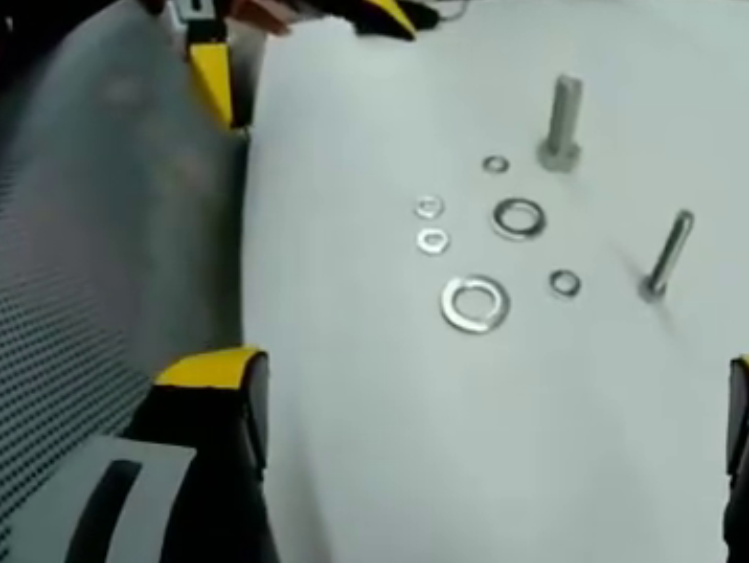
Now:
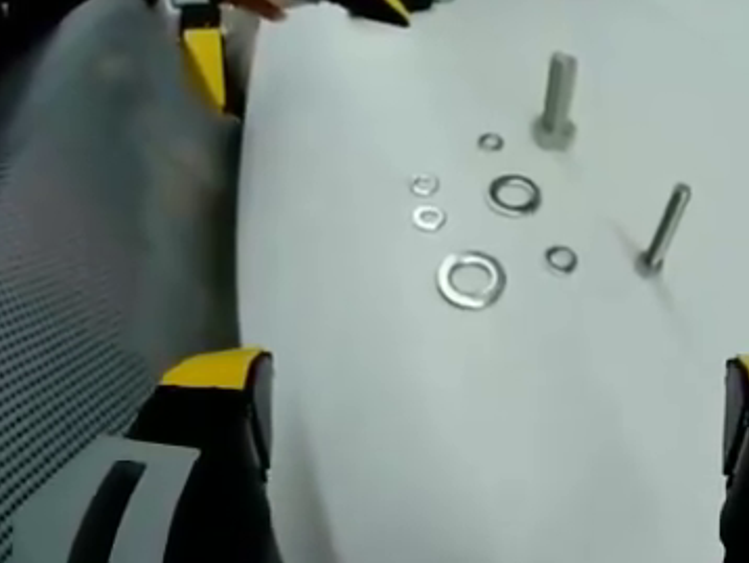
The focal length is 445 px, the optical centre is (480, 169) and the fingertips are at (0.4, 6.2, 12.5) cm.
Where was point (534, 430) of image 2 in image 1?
[536, 450]
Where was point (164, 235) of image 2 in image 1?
[169, 253]
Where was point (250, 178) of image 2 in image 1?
[255, 196]
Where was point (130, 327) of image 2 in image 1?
[135, 345]
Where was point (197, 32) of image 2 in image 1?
[204, 47]
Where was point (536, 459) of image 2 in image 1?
[538, 477]
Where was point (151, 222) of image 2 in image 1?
[156, 241]
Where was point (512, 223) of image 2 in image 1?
[516, 247]
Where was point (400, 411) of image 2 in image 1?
[402, 429]
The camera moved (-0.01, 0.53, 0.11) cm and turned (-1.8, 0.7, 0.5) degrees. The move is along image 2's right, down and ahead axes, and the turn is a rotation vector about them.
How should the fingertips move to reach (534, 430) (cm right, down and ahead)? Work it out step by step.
Same point in image 1: (536, 450)
Lens distortion: too large to triangulate
Depth ~ 16.8 cm
Right of the camera ~ 2.3 cm
Down from the camera ~ 11.3 cm
From the fingertips = (right, down, depth) - fingertips = (2.3, 11.3, 16.8) - (0.4, 6.2, 12.5) = (1.9, 5.1, 4.3) cm
Would closing now pinch that exact spot? no
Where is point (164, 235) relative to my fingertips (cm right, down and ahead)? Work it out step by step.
Same point in image 1: (169, 253)
Lens distortion: too large to triangulate
Depth ~ 21.4 cm
Right of the camera ~ -18.8 cm
Down from the camera ~ 3.9 cm
From the fingertips = (right, down, depth) - fingertips = (-18.8, 3.9, 21.4) - (0.4, 6.2, 12.5) = (-19.2, -2.3, 8.9) cm
Would closing now pinch that exact spot? no
